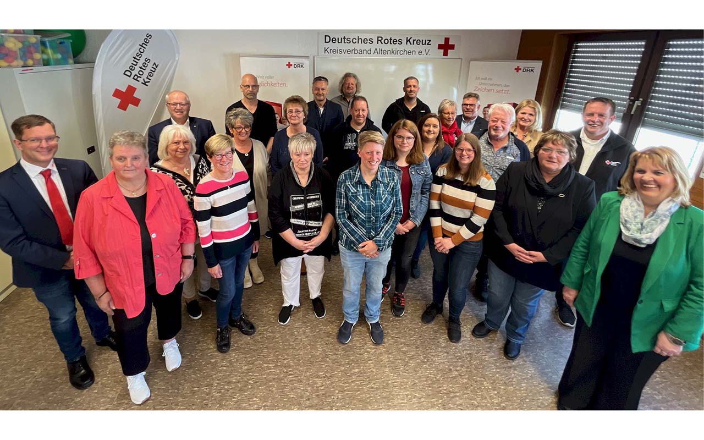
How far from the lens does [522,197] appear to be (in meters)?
1.90

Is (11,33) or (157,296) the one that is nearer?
(157,296)

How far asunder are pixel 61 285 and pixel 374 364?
176cm

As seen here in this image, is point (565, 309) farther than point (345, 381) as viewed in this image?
Yes

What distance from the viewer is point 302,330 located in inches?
95.0

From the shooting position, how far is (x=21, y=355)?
2.13 m

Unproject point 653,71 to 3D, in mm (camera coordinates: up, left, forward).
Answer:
(1324, -2686, 3100)

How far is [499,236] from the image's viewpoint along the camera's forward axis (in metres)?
2.05

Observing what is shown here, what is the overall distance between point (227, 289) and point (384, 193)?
1.11 metres

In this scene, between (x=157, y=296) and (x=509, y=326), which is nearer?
(x=157, y=296)

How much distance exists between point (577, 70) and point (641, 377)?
374 cm

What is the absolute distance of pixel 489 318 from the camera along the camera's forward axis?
2.39 meters

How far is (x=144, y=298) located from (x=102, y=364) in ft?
2.60

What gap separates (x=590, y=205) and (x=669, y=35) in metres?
2.34

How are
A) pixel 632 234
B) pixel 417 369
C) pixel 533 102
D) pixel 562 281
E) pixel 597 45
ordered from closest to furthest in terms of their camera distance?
1. pixel 632 234
2. pixel 562 281
3. pixel 417 369
4. pixel 533 102
5. pixel 597 45

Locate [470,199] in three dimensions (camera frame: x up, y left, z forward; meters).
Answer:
(0.12, -0.71, 2.09)

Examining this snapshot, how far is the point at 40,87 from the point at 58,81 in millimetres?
254

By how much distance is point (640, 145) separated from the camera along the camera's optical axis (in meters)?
3.27

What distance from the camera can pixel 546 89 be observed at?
4352mm

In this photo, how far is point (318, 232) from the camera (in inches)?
88.1

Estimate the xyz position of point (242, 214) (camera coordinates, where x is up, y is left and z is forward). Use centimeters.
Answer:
(3, 63, 202)

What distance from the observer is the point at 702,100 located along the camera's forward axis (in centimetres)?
266

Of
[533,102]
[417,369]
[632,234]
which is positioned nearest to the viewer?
[632,234]
